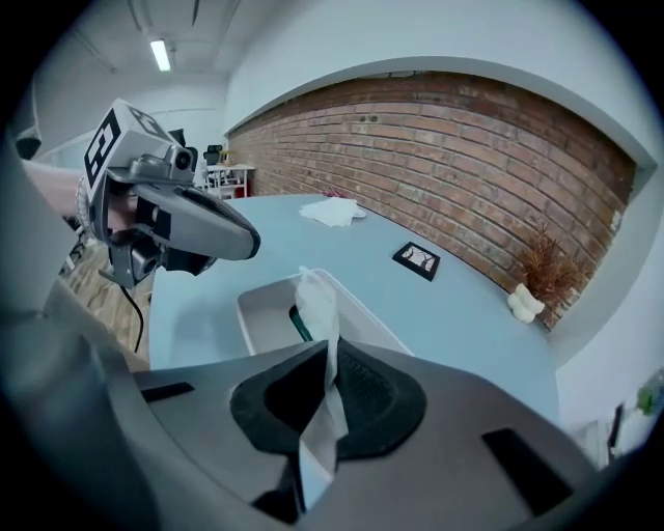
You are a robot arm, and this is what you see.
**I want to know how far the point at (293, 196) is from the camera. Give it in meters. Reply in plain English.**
The point at (293, 196) is at a depth of 0.724 meters.

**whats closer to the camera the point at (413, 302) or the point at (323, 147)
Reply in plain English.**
When the point at (413, 302) and the point at (323, 147) are compared by distance to the camera, the closer is the point at (413, 302).

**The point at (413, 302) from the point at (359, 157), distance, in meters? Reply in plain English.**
The actual distance between the point at (413, 302) and the point at (359, 157) is close to 0.762 meters.

